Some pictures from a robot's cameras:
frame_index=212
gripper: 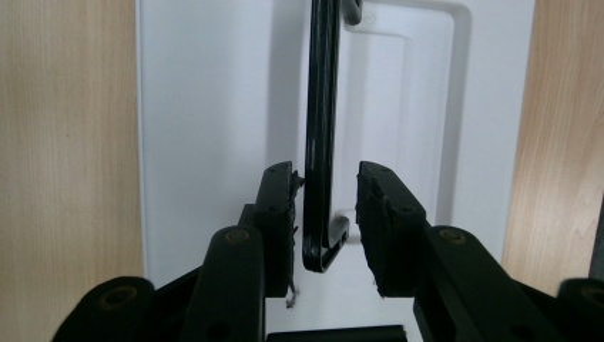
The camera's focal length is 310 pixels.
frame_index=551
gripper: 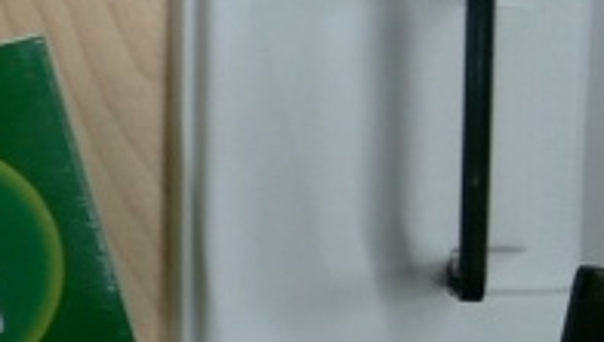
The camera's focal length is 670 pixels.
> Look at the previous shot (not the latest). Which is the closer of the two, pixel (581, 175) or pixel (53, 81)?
pixel (53, 81)
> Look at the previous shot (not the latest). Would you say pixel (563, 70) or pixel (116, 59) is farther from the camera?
pixel (563, 70)
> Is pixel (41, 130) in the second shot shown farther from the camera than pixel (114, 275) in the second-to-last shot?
no
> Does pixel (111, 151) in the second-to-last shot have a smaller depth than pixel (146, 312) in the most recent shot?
no
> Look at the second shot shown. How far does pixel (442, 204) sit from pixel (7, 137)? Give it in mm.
143
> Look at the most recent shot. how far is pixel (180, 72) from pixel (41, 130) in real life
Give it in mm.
82
